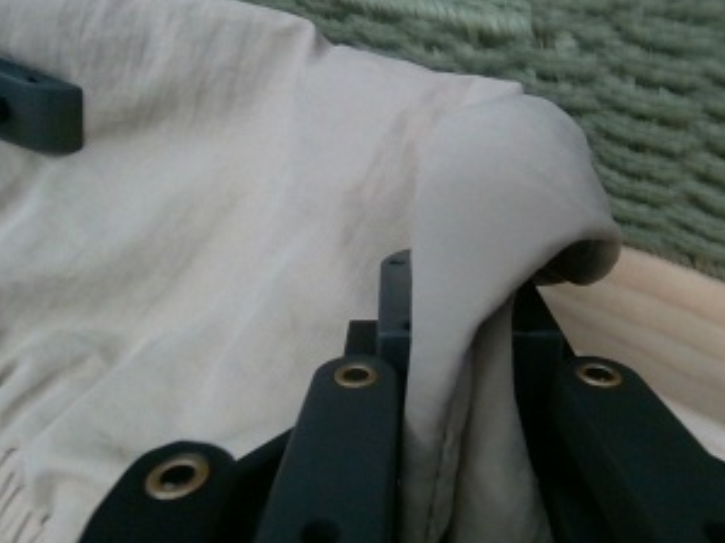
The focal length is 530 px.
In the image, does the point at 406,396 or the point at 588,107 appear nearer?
the point at 406,396

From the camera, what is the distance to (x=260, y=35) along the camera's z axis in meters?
0.136

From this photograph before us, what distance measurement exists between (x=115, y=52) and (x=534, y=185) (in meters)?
0.128

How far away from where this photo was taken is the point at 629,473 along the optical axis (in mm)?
53

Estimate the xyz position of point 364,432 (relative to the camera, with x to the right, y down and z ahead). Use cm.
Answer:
(0.0, 1.8, 6.0)

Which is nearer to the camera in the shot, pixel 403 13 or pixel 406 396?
pixel 406 396

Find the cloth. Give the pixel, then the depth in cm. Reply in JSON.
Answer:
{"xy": [185, 246], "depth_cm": 15.0}

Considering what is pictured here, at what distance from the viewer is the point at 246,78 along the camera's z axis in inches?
5.55

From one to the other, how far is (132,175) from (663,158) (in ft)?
0.505

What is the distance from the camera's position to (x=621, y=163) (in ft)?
0.499

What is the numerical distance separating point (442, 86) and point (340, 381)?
0.069 meters

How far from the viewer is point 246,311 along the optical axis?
0.421ft

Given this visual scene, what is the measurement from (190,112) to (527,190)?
0.110 metres

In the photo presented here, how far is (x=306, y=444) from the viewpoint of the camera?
58 mm

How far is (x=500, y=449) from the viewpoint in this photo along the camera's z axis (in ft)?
0.227

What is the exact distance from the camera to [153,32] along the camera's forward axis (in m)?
0.143

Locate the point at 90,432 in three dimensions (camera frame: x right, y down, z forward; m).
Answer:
(-0.070, 0.042, 0.140)

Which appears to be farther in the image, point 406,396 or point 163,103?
point 163,103
